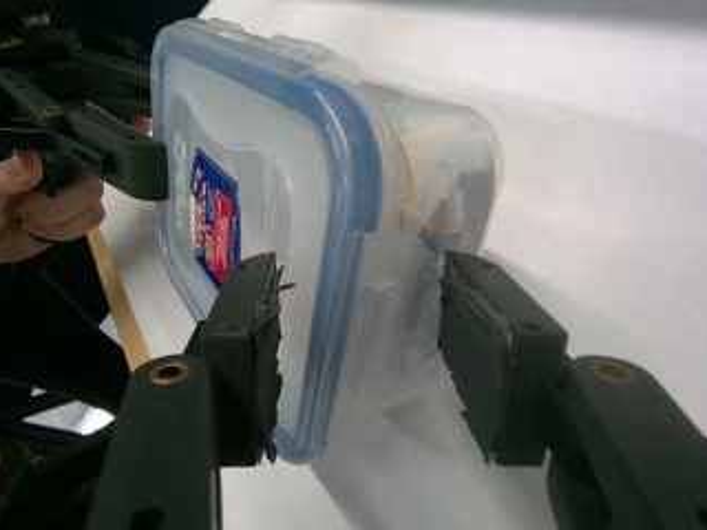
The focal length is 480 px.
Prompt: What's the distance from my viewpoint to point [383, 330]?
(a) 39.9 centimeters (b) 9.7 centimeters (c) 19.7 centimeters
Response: b

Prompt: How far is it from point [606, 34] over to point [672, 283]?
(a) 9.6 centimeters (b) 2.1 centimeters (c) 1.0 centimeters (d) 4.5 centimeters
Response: a

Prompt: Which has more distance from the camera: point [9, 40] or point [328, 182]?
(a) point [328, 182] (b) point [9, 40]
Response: b

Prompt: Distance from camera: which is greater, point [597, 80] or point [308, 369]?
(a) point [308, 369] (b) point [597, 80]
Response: b

